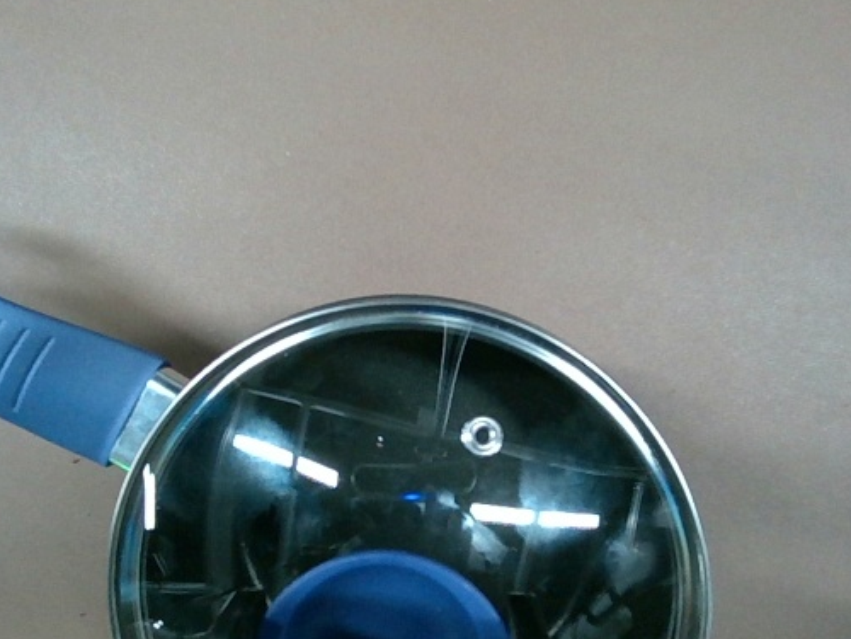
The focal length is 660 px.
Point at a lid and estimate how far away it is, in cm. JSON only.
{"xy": [422, 426], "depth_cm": 18.8}
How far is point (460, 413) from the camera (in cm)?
18.7
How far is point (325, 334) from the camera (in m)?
0.184
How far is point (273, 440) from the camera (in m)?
0.191
